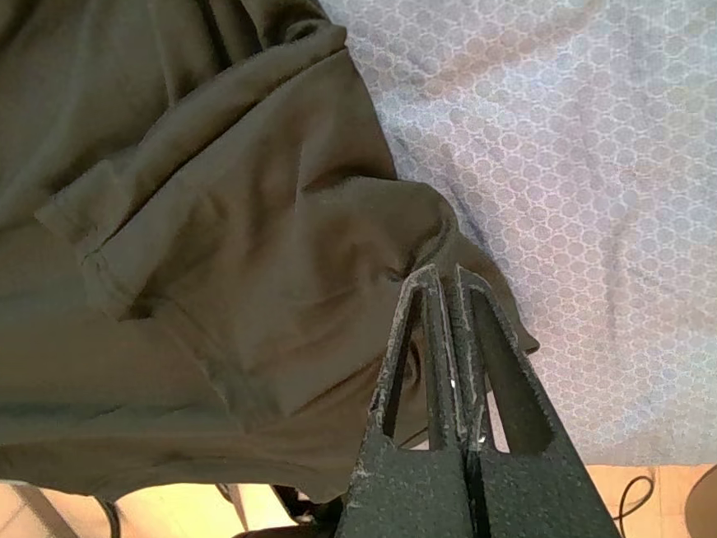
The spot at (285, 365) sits 27.6cm from the camera.
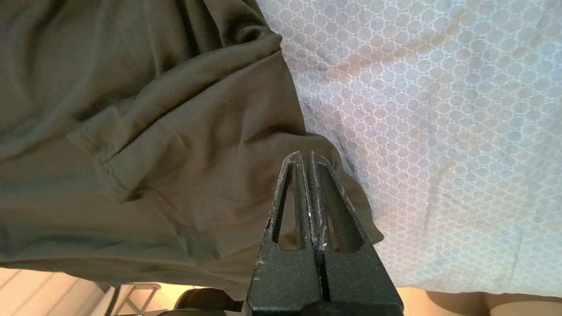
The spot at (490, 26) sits 14.0cm from the camera.
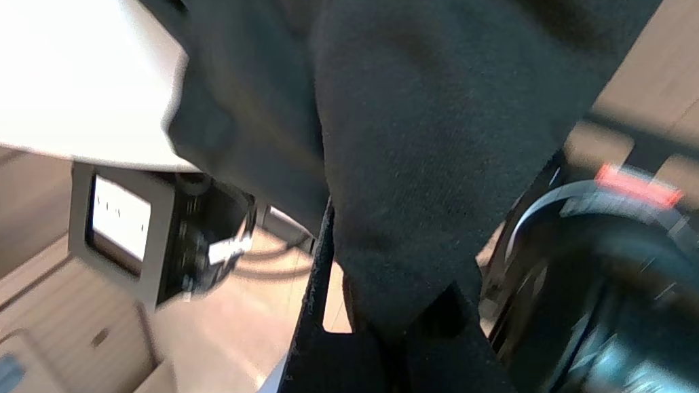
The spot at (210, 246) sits 38.5cm from the camera.
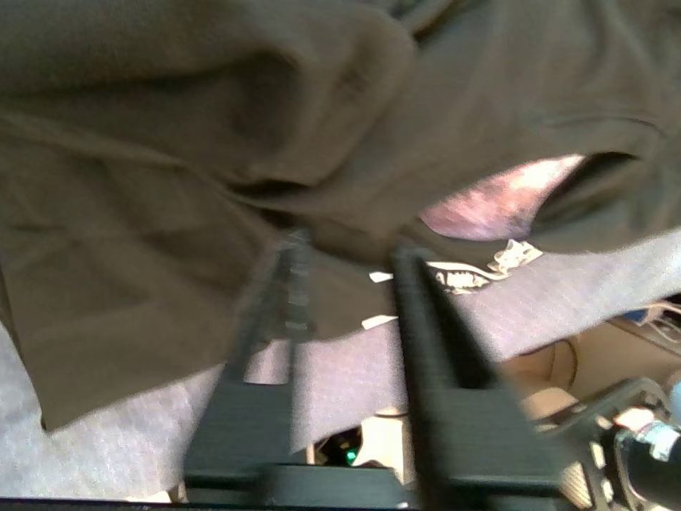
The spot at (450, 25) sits 17.2cm from the camera.
